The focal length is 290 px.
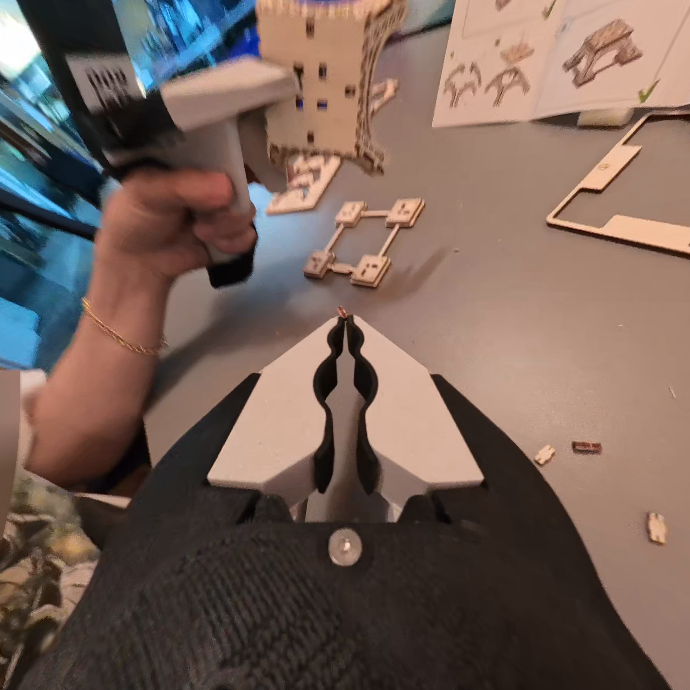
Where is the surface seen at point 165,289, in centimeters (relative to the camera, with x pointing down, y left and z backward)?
(-4.6, 14.9, -24.1)

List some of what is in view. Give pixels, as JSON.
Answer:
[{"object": "tiny wooden peg", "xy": [342, 311]}]

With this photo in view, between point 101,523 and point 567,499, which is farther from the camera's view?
point 101,523

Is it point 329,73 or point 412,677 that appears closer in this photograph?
point 412,677

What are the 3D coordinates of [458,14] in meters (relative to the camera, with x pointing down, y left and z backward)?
(-0.272, -0.093, -0.238)

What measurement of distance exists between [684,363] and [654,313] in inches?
0.96

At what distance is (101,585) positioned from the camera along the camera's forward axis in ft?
0.158

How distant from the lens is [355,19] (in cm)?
11.3

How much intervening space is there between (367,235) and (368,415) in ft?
0.667

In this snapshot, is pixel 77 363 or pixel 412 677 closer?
pixel 412 677

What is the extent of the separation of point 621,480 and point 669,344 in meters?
0.060

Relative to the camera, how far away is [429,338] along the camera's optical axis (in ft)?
0.567

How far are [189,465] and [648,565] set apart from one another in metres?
0.143

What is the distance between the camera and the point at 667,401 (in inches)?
4.33

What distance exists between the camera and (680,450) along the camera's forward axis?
0.102 m

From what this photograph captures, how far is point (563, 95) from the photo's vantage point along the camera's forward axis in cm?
19.5

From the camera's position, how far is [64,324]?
3.265 m

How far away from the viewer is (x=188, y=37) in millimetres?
3729
